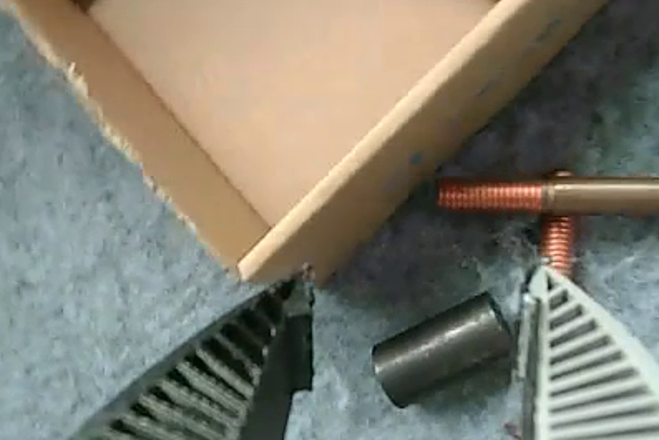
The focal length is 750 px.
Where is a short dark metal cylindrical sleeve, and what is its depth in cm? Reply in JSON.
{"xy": [442, 349], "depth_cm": 18.8}
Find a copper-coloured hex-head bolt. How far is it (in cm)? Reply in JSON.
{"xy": [596, 193], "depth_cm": 18.7}
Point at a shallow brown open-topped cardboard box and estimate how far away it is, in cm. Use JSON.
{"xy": [488, 93], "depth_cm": 18.9}
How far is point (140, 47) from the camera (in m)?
0.246
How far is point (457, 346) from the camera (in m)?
0.187
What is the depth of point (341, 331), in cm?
21.3
